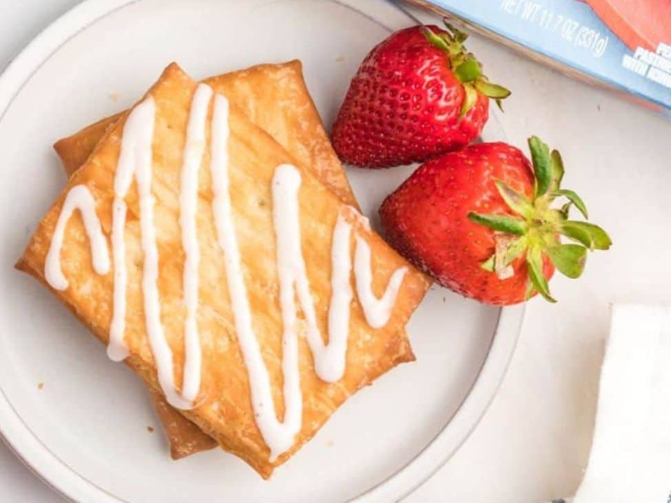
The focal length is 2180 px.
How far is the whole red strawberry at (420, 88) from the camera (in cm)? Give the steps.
Edges: (344, 96), (508, 96)
Actual span ≈ 4.9 cm
Span in pixels = 508 − 344 = 164 px
Depth = focal length × actual span ÷ span in pixels = 2180 × 4.9 ÷ 164 = 65.1 cm
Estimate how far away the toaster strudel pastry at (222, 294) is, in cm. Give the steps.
Edges: (82, 131), (323, 427)
Actual span ≈ 11.2 cm
Span in pixels = √((323 − 82)² + (427 − 131)²) = 382 px
Depth = focal length × actual span ÷ span in pixels = 2180 × 11.2 ÷ 382 = 63.9 cm
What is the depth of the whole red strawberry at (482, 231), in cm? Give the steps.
Edges: (384, 237), (610, 237)
Actual span ≈ 6.6 cm
Span in pixels = 610 − 384 = 226 px
Depth = focal length × actual span ÷ span in pixels = 2180 × 6.6 ÷ 226 = 63.7 cm
